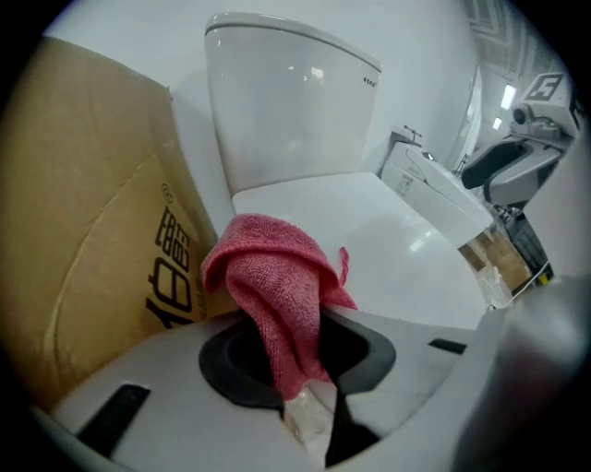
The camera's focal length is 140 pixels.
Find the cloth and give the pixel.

(278, 296)

